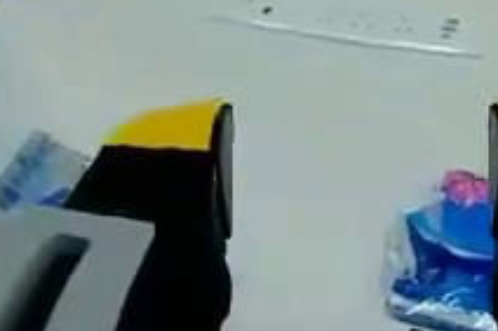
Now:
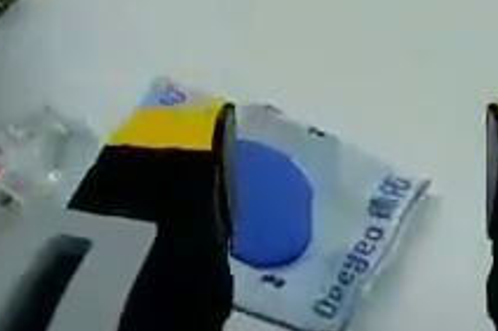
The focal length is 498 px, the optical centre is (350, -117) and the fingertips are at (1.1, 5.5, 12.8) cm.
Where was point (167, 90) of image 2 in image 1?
[43, 140]
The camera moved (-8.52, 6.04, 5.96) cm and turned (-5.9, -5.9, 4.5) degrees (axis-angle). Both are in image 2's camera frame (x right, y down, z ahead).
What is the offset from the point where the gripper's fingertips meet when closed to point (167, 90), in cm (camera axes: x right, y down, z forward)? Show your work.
Match in image 1: (43, 140)
Lens distortion: too large to triangulate
Estimated depth ≈ 32.3 cm
Right of the camera ≈ -13.4 cm
Down from the camera ≈ 15.1 cm
From the fingertips = (right, down, depth) − fingertips = (-13.4, 15.1, 32.3) − (1.1, 5.5, 12.8) = (-14.5, 9.6, 19.5) cm
Between the fingers? no
